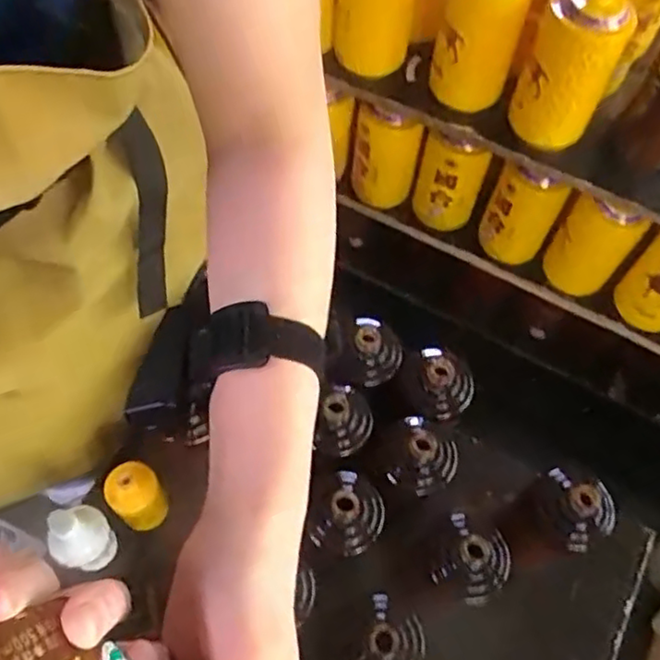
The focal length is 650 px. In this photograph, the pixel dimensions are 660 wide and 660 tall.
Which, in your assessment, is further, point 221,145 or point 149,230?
point 149,230

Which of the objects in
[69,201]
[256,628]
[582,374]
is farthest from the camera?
[582,374]

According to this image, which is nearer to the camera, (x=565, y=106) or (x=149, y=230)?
(x=149, y=230)

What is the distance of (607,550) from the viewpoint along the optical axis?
0.75m

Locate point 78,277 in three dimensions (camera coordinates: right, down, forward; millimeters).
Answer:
(-190, -39, 497)

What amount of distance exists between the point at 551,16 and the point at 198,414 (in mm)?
544

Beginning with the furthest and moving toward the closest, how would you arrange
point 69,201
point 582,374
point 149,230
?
point 582,374, point 149,230, point 69,201

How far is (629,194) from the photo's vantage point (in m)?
0.79

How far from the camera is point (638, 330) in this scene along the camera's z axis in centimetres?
92.0

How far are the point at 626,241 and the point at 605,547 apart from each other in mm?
384

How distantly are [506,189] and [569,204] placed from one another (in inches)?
3.18

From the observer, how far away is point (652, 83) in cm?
71.2

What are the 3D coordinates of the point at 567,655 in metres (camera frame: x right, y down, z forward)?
(0.263, 0.361, 0.711)

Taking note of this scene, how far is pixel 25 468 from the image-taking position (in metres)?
0.70

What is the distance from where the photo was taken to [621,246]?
0.86 m

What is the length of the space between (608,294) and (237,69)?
0.76m

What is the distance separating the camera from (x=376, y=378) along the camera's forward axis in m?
0.71

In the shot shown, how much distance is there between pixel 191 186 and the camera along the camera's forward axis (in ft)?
1.82

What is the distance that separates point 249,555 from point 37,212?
1.022 feet

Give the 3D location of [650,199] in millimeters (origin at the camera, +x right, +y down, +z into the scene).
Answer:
(380, -153, 782)

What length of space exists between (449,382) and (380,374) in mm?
73

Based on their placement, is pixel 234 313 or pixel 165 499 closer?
pixel 234 313

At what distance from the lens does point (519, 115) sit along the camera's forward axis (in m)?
0.78
